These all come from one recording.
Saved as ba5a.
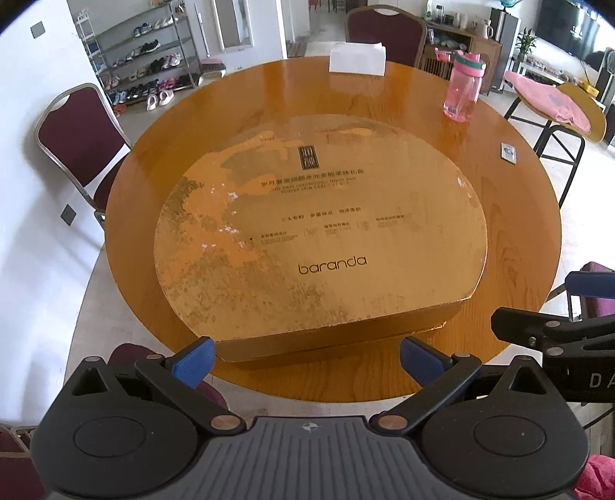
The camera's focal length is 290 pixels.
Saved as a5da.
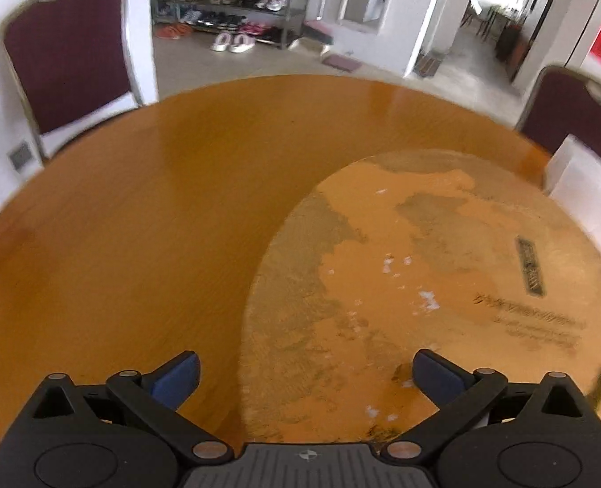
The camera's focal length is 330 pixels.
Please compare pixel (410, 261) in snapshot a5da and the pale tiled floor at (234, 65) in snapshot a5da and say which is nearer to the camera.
Pixel (410, 261) in snapshot a5da.
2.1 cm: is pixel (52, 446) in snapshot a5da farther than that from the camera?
Yes.
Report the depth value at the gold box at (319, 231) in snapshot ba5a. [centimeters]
26.6 cm.
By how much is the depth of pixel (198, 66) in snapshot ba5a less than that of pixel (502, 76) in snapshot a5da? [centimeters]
67.9 cm.
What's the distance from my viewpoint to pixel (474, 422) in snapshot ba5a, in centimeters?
5.4 cm.
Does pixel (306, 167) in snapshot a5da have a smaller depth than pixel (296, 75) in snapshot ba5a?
Yes.
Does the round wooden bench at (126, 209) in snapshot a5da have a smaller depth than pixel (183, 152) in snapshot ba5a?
Yes.
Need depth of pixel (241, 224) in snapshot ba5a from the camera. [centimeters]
27.8 cm.
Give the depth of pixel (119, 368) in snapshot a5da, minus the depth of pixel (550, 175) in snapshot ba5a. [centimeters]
-135.4 cm.
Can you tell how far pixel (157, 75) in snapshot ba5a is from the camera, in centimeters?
224.7 cm.
